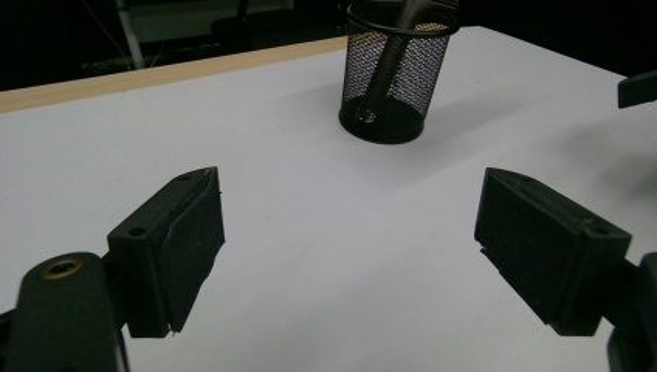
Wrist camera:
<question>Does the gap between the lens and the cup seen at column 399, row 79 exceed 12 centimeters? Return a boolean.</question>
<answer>true</answer>
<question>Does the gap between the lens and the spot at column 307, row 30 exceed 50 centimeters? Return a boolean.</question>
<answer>true</answer>
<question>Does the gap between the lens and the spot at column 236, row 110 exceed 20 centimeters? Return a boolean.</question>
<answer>true</answer>
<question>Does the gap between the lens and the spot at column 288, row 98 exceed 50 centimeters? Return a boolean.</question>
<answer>false</answer>
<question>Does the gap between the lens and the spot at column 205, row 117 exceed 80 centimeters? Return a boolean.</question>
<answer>false</answer>
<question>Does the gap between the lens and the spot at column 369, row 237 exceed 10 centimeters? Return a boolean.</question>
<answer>true</answer>
